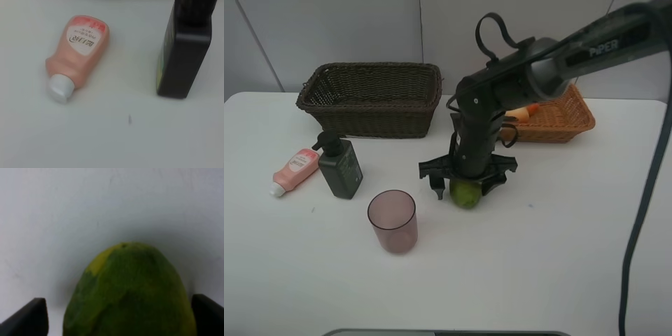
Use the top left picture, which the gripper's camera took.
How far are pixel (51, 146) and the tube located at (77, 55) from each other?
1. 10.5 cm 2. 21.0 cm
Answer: 1.
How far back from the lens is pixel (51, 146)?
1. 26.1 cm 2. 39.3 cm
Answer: 2.
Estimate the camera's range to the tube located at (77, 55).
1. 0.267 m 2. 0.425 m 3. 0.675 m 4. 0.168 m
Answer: 2.
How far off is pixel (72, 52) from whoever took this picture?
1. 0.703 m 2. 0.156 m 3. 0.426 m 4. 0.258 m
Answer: 3.
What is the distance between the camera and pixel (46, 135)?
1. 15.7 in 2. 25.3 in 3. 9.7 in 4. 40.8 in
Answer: 1.
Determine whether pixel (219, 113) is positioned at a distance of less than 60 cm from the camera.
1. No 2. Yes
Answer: 2.
